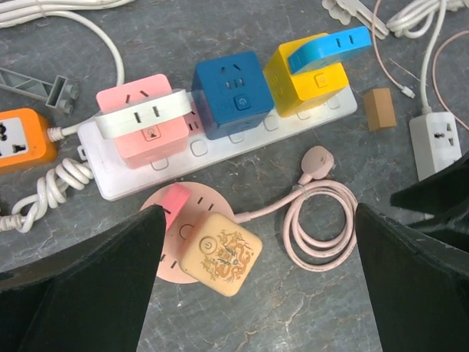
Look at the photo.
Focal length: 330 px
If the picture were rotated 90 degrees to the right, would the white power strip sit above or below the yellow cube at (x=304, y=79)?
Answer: above
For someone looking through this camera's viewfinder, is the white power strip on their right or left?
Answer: left
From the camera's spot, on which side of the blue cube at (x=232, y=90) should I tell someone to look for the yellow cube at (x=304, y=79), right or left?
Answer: right
